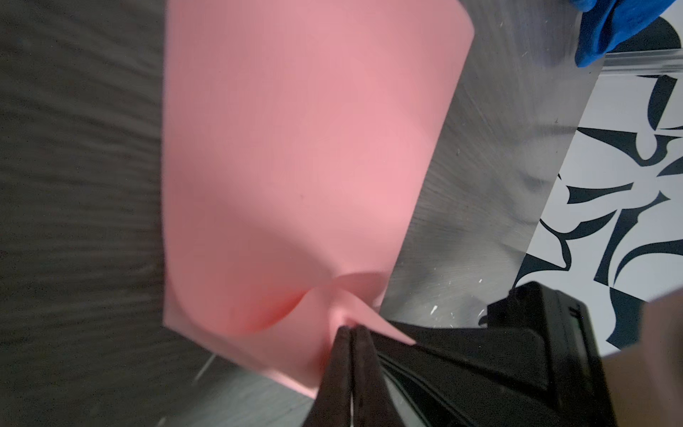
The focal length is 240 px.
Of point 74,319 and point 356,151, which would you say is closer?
point 74,319

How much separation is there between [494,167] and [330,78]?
0.634 feet

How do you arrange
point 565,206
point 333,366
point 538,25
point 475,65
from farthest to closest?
point 565,206, point 538,25, point 475,65, point 333,366

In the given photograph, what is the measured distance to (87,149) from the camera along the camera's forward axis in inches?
1.67

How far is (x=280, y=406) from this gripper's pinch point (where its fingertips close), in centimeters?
4.2

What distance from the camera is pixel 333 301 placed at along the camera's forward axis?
98 millimetres

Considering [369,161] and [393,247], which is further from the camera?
[393,247]

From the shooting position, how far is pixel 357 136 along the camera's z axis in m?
0.083

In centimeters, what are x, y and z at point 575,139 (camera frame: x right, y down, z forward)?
(57.8, -15.5, 60.9)

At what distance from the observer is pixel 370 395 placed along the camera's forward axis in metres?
0.061

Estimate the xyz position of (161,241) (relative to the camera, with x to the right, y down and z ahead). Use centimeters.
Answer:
(-4.3, 0.8, 5.4)

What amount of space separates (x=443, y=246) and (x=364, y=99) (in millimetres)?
134

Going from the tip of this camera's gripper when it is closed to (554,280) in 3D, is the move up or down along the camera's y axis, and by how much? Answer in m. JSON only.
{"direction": "down", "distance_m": 0.126}

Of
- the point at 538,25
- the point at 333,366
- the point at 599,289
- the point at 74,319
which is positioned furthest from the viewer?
the point at 599,289

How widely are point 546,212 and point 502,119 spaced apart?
23.50 inches

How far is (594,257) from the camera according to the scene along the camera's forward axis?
0.556 m

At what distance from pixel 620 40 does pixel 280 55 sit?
357 millimetres

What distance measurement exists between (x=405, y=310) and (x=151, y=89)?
0.168 m

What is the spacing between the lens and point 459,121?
0.445ft

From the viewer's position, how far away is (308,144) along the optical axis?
0.071 m

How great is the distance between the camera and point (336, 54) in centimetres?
6.8

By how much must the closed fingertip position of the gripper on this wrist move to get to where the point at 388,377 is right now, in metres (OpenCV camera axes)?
(0.017, 0.016, 0.005)

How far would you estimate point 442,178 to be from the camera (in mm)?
143

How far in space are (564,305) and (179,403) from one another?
0.461ft

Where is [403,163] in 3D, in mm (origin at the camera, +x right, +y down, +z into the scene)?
(24, -17, 107)

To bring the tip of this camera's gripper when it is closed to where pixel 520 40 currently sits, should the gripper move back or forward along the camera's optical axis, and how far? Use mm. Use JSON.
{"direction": "forward", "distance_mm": 69}

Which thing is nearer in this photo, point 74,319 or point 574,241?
point 74,319
